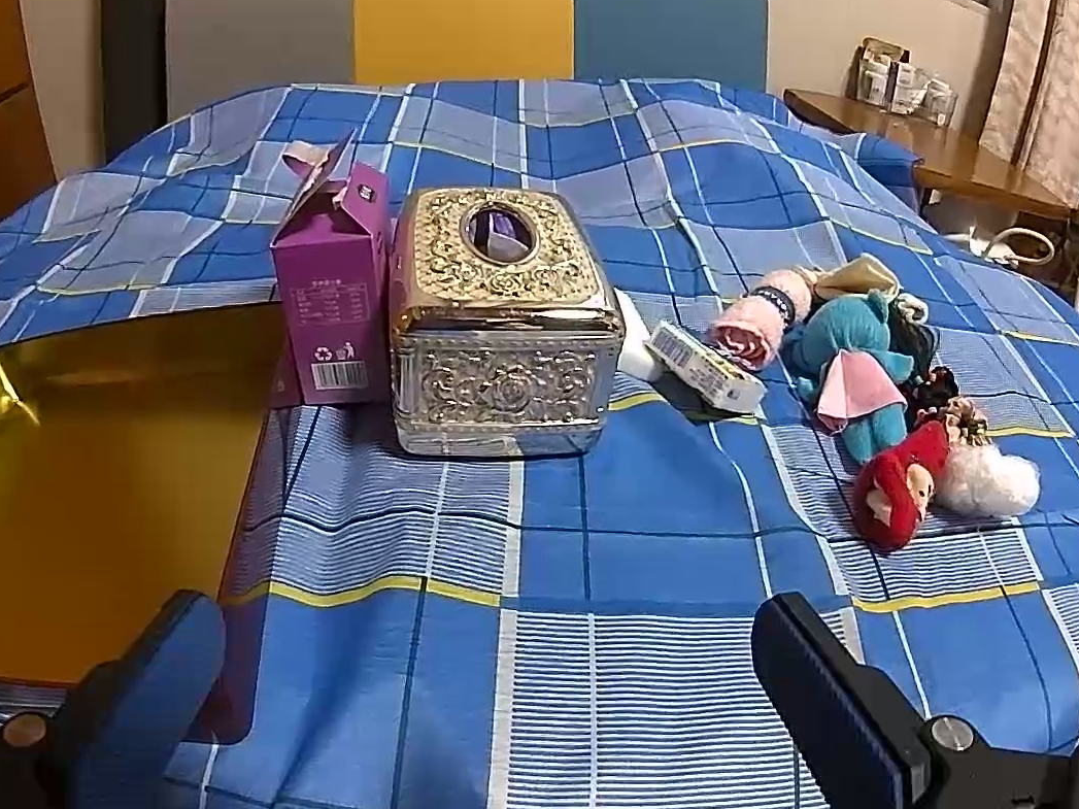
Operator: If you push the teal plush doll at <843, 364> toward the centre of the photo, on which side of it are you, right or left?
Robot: Right.
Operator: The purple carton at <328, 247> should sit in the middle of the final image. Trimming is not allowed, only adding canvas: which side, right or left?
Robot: Left.
